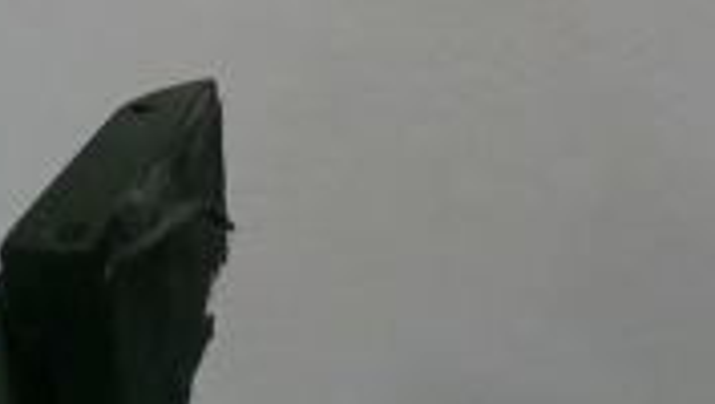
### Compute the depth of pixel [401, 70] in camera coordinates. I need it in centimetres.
19 centimetres

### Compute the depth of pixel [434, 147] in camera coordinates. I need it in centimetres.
18 centimetres

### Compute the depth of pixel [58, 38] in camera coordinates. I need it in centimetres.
21 centimetres

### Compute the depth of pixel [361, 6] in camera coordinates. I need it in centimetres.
20 centimetres

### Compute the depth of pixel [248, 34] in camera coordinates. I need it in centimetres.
20 centimetres

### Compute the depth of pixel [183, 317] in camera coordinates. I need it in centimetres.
9 centimetres

